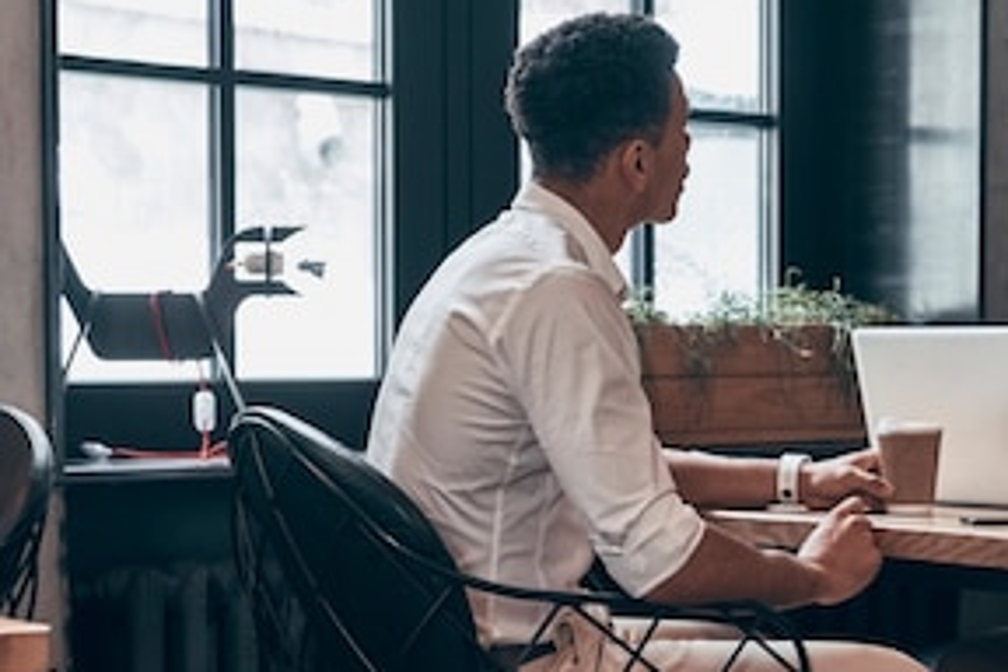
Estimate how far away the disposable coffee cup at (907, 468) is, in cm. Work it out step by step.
Edge pixels: (907, 422), (908, 506)
True size ~ 10.6 cm
Size in the image = sqrt((908 - 907)**2 + (506 - 422)**2) = 84 px
Focal length ~ 2450 px
Depth = focal length * true size / size in the image = 2450 * 10.6 / 84 = 309.2 cm
